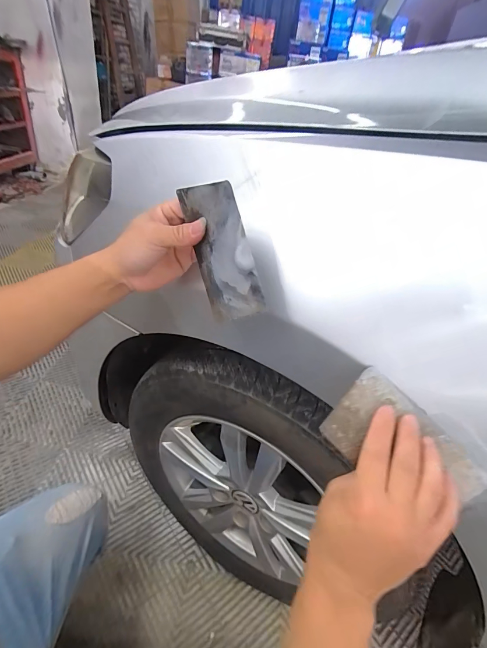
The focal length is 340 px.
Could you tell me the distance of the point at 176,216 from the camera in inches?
13.38

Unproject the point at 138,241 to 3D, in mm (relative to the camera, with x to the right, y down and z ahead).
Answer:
(-99, -78, 320)

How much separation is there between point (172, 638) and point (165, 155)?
0.85 metres

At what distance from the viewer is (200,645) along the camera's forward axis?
0.65 m

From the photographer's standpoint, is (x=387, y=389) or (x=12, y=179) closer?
(x=387, y=389)

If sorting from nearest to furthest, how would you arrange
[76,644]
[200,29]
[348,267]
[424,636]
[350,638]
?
[350,638] → [348,267] → [424,636] → [76,644] → [200,29]

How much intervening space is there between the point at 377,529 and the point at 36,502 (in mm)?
600

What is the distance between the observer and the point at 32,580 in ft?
1.56

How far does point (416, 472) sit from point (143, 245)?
0.967 feet

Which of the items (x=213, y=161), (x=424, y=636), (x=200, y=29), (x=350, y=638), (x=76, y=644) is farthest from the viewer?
(x=200, y=29)

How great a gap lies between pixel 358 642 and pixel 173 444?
0.47 meters

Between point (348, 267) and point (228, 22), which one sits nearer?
point (348, 267)

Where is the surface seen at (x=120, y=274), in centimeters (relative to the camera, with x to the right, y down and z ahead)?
(-12.3, -4.9, 34.0)

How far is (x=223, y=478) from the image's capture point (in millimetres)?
602

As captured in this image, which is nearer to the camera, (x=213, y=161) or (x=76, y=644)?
(x=213, y=161)

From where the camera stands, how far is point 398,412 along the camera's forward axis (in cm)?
28.3

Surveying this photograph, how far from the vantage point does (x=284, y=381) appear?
451 millimetres

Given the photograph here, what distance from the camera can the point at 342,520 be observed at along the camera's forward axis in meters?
0.24

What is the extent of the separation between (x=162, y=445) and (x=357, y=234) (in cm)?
51.6

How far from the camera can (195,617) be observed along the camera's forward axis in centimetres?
67.9

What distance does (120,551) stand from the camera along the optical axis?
0.75 m

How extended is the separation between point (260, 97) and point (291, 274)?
0.690ft

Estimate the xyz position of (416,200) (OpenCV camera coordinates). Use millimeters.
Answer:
(176, -125, 346)
